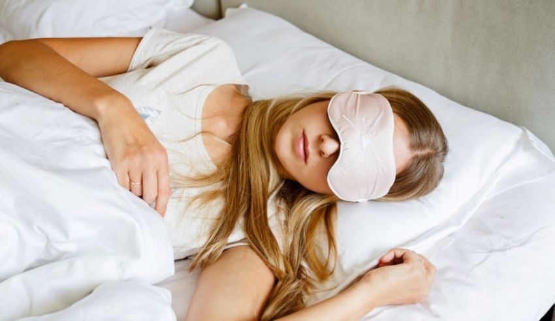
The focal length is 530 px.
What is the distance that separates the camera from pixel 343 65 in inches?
57.7

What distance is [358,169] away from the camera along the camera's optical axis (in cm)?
106

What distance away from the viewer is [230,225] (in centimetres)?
115

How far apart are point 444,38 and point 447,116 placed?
199 millimetres

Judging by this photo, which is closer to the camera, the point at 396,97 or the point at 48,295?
the point at 48,295

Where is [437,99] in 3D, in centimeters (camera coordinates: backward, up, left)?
(-134, 15, -41)

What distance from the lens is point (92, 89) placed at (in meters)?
1.05

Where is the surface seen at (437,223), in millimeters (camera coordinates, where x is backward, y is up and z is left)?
(-1164, -139, -351)

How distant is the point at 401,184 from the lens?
3.78ft

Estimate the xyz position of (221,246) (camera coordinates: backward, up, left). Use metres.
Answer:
(-1.12, -0.18, 0.12)

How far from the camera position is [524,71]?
48.1 inches

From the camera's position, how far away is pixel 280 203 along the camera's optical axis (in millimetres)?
1224

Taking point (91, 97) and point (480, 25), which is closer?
point (91, 97)

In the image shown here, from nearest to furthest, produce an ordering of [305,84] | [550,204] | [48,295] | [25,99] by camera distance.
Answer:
[48,295]
[25,99]
[550,204]
[305,84]

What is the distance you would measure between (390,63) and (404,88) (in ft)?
0.50

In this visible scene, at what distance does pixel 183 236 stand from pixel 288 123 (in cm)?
33

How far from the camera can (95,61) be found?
1.26 metres

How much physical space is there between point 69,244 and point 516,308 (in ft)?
2.74

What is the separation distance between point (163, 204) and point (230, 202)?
184 mm

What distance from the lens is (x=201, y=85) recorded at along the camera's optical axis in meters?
1.25

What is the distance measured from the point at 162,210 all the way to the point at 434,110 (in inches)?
27.8

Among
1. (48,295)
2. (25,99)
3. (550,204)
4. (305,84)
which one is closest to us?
(48,295)

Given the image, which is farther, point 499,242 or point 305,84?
point 305,84
